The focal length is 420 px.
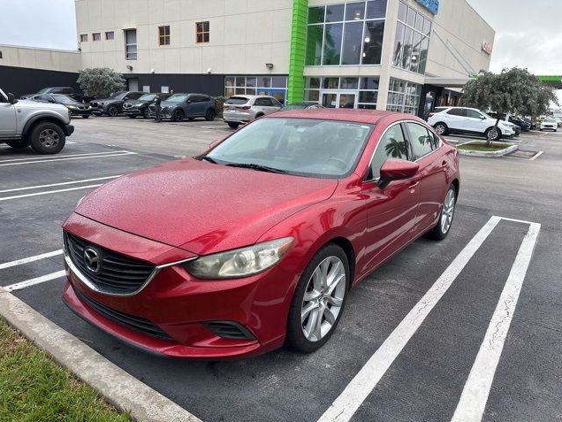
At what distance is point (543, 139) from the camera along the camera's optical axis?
29.9m

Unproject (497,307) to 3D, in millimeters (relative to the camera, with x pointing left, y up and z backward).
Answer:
(-1865, -831, -3651)

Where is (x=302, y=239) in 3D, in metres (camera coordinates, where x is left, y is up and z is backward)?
(-0.13, -0.17, -2.49)

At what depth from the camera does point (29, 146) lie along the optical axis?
11.1m

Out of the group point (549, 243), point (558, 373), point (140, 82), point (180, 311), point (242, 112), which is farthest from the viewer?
point (140, 82)

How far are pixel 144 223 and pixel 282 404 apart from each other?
1.30 meters

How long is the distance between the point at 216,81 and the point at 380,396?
31.8 meters

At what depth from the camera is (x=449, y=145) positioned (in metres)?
5.56

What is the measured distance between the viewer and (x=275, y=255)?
2.36 meters

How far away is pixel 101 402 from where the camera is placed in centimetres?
223

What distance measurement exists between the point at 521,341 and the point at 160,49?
120 feet

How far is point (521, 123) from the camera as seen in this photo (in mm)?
34538

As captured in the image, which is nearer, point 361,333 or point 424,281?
point 361,333

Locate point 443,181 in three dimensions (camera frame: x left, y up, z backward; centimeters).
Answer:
(-186, 33, -486)

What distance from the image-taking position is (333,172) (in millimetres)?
3276

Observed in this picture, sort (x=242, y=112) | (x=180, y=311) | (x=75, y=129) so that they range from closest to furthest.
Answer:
(x=180, y=311) < (x=75, y=129) < (x=242, y=112)

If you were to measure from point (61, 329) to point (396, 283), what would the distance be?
283 cm

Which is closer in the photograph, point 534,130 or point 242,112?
point 242,112

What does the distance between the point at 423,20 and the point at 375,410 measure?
30579 millimetres

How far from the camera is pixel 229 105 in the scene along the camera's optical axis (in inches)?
842

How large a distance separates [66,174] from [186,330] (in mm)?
7164

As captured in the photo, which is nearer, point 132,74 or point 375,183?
point 375,183

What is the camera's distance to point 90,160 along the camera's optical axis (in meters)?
10.1
